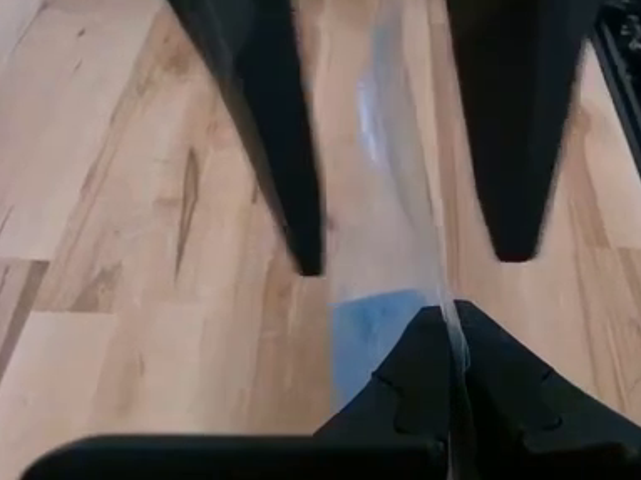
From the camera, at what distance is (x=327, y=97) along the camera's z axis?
1.312ft

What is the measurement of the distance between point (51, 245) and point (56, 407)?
0.324 ft

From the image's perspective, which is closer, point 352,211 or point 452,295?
point 452,295

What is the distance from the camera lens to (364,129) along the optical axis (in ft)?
1.246

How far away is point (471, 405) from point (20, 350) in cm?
27.6

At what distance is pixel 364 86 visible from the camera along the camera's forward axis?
15.98 inches

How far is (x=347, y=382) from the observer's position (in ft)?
0.903

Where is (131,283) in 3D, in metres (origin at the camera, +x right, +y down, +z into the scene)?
(-0.102, 0.024, 0.315)

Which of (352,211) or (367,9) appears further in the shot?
(367,9)

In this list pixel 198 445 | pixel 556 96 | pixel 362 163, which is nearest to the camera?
pixel 198 445

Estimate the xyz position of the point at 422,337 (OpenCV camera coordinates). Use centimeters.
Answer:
(1.6, 1.5, 8.5)

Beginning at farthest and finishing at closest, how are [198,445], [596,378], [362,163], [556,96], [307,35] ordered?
[307,35] → [362,163] → [596,378] → [556,96] → [198,445]

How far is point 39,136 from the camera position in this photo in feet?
1.252

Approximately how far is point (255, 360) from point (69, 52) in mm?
291

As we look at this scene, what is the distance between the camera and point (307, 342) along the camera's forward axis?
290mm

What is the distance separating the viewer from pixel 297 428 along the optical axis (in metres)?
0.264

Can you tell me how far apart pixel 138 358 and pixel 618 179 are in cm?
31.7

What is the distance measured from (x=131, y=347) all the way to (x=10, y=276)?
0.084m

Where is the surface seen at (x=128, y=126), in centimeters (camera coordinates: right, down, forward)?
(-12.7, -7.7, 38.6)

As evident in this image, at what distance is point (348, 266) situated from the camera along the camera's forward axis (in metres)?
0.314

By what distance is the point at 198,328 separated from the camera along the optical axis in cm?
29.8

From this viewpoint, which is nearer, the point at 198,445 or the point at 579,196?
the point at 198,445

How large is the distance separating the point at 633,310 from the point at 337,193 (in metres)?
0.191
